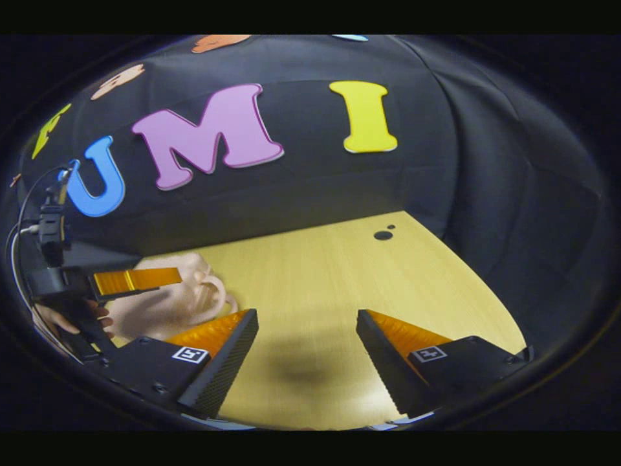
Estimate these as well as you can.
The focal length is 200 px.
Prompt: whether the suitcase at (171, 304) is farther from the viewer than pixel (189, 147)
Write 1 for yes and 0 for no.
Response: 0

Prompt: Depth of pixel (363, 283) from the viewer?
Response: 0.392m

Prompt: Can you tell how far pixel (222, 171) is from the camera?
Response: 0.455m

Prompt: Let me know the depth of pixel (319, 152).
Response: 0.466m

